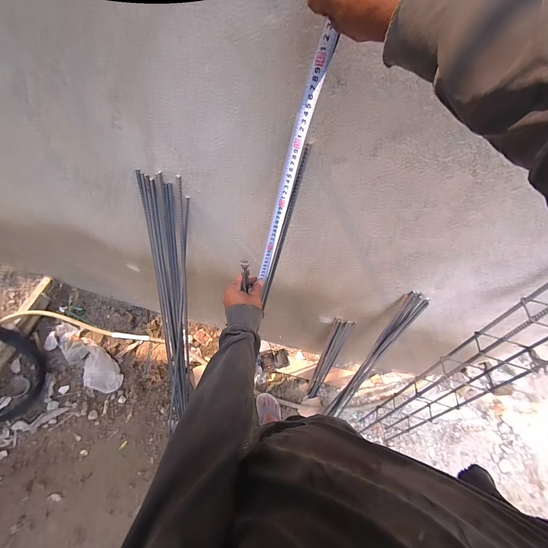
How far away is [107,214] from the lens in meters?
0.798

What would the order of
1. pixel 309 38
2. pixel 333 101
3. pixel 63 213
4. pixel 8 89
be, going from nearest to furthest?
pixel 309 38 → pixel 333 101 → pixel 8 89 → pixel 63 213

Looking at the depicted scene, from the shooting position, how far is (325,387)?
4.638 feet

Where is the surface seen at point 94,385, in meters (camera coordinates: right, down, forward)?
(-0.886, 0.551, 1.323)

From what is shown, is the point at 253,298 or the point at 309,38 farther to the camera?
the point at 253,298

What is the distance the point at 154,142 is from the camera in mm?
535

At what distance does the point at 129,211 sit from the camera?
29.69 inches

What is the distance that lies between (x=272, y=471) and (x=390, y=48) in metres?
0.438

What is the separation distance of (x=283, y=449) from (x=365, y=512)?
17.4 cm

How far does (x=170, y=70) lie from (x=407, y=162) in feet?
1.341

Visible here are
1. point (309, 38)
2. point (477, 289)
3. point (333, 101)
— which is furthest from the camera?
point (477, 289)

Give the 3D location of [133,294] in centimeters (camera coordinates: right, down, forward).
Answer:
(-73.6, 10.6, 140.5)

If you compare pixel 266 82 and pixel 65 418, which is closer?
pixel 266 82

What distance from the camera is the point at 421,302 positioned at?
0.753 m

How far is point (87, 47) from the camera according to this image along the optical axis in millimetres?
427

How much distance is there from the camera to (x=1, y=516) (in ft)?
3.591

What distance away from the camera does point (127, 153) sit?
22.69 inches

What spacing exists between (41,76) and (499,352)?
1.486m

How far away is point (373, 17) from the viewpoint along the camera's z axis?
0.215 m

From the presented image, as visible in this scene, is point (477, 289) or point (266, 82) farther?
point (477, 289)

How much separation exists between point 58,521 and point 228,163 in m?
1.576

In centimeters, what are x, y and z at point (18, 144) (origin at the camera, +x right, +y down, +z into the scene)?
(-62.1, -31.4, 65.1)

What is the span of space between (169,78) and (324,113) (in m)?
0.254
